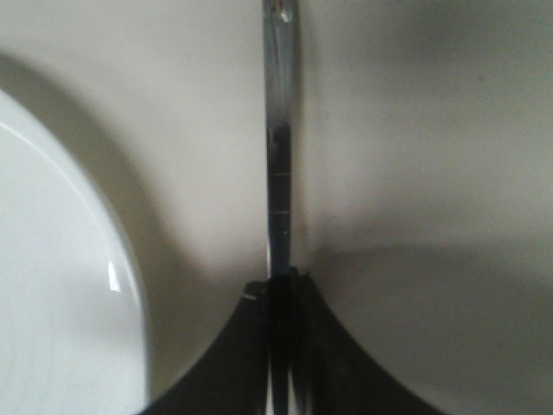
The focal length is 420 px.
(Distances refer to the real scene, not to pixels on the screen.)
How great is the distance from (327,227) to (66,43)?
0.10 metres

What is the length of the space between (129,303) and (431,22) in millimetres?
116

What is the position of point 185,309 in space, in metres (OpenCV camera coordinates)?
(-0.027, 0.034, 0.131)

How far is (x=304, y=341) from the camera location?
8.6cm

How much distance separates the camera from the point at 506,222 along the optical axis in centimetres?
12.0

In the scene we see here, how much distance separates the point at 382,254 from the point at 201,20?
0.09 metres

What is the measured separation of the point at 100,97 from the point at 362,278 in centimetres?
9.5

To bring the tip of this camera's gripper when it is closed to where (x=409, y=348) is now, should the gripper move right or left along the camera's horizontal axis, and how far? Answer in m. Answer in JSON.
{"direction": "right", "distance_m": 0.036}

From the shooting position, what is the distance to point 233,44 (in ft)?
0.41

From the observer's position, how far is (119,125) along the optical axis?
129 millimetres

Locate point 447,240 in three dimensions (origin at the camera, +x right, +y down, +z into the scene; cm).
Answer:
(4.9, 1.2, 12.2)

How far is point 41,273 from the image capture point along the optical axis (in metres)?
0.13

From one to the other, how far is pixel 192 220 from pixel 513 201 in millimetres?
92

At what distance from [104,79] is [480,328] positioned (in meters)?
0.13

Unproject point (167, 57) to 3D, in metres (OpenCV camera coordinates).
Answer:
(-0.032, -0.041, 0.126)

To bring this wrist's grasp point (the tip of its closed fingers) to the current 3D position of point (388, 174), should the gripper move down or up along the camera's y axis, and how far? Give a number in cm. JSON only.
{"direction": "up", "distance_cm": 3.9}

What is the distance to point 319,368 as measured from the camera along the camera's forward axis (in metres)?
0.07

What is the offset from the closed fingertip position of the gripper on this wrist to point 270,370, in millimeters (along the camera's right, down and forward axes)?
(-4, 18, 8)

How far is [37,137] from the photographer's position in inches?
4.61

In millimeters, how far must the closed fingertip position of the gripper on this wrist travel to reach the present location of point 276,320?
7

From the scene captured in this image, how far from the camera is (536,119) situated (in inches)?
4.61

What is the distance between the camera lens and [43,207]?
0.13 m
